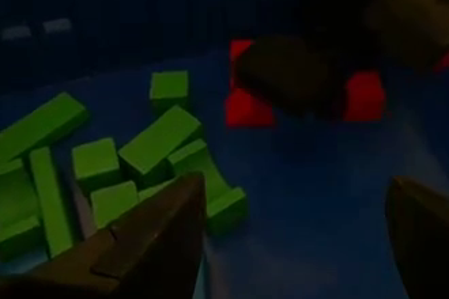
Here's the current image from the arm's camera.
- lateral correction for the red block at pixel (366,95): right
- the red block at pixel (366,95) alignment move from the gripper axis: right 88 mm, then down 56 mm
